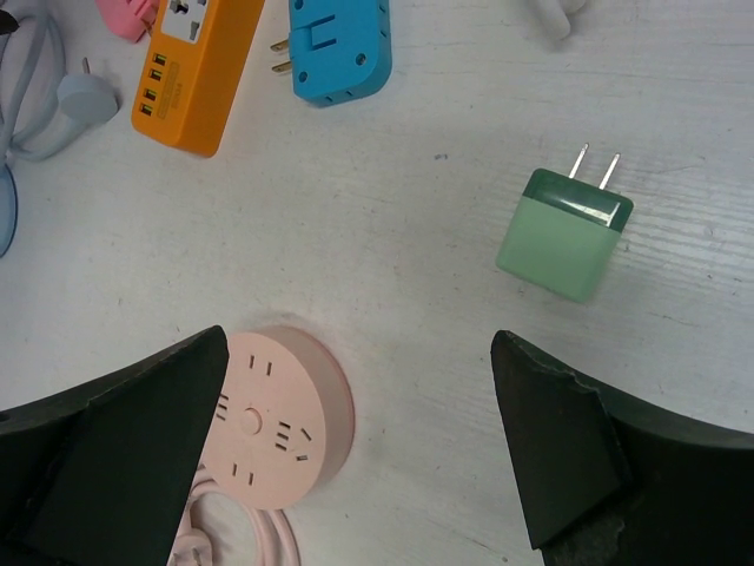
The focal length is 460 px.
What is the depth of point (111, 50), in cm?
34.7
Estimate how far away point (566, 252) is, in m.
0.183
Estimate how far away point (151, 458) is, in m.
0.102
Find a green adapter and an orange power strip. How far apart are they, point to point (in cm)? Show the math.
Green adapter: at (567, 226), depth ≈ 18.3 cm
Orange power strip: at (203, 38), depth ≈ 26.1 cm
Difference in the image plane ≈ 21.1 cm
Depth difference = 26.1 - 18.3 = 7.8 cm
Distance = sqrt(difference in the image plane^2 + depth difference^2) = sqrt(21.1^2 + 7.8^2) = 22.5 cm
